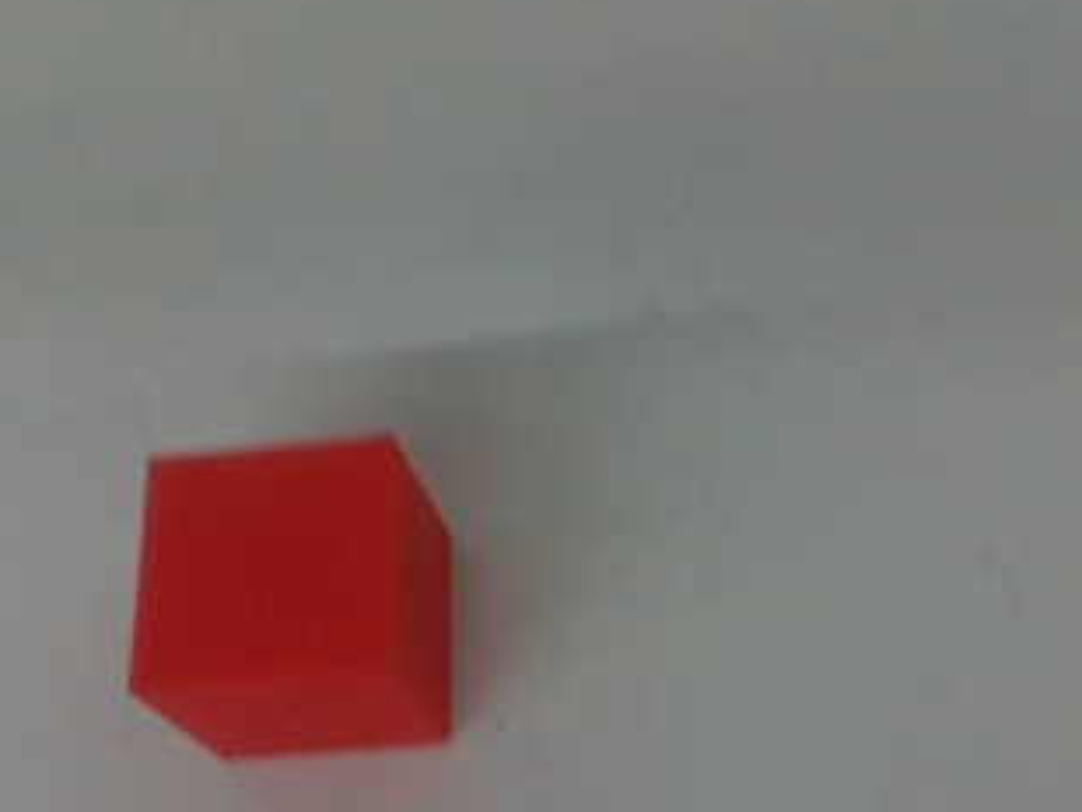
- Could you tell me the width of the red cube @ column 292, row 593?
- 7 cm.
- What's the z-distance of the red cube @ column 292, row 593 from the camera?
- 29 cm.
